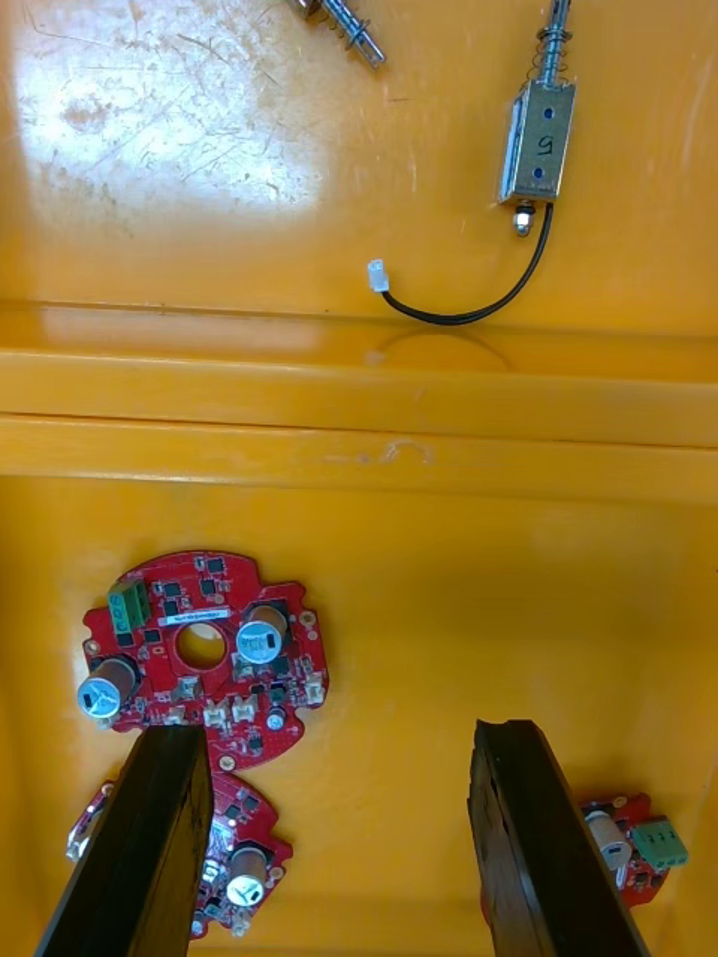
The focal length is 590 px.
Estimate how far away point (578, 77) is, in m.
0.168
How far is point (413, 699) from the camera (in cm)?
23.7
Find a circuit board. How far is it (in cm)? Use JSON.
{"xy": [272, 655], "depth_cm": 20.4}
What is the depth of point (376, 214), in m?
0.181
